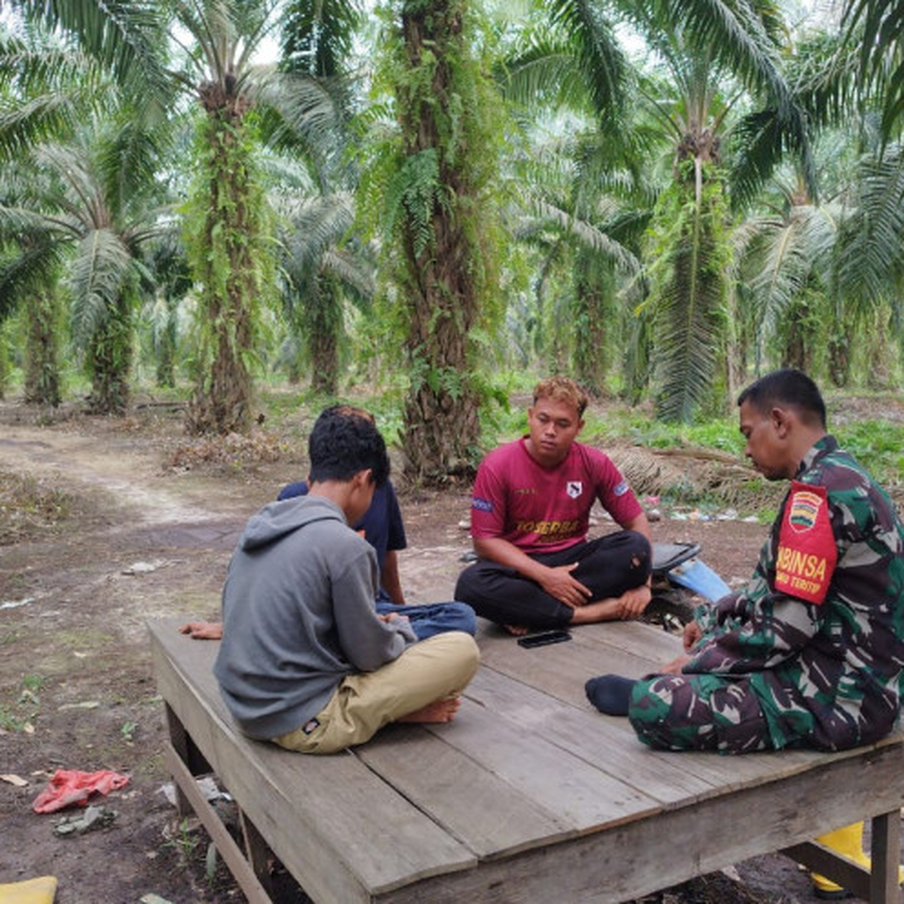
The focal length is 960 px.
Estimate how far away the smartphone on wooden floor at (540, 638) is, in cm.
367.2
